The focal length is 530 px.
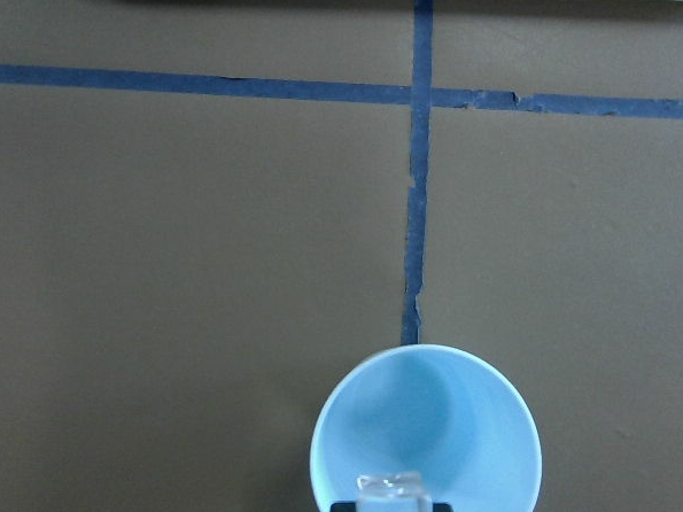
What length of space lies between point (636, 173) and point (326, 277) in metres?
0.165

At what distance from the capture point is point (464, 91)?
0.882ft

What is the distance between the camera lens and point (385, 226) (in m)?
0.264

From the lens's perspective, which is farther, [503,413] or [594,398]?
[594,398]

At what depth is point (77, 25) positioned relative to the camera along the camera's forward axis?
27.0 cm

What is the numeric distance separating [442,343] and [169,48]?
0.202m

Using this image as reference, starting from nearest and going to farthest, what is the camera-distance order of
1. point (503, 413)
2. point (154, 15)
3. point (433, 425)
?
point (503, 413)
point (433, 425)
point (154, 15)

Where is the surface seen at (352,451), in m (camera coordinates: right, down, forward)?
(0.005, 0.088, 0.241)

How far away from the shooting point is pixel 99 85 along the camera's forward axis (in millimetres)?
268

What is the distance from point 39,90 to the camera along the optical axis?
26.7 centimetres

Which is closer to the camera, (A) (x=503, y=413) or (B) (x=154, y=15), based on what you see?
(A) (x=503, y=413)

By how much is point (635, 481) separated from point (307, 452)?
0.160 meters

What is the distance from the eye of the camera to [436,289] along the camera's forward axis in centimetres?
26.2

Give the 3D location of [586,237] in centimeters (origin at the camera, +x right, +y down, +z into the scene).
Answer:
(12.2, -0.9, 26.4)

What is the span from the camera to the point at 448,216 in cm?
26.5

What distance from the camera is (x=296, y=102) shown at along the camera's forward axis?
26.8 cm

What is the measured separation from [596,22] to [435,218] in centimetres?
13.3

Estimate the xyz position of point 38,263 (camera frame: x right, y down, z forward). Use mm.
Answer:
(-149, 4, 262)

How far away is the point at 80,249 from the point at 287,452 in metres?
0.142

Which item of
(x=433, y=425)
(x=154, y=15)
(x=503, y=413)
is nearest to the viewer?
(x=503, y=413)

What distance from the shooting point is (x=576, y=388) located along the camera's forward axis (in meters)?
0.260

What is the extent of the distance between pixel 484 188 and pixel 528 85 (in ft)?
0.192
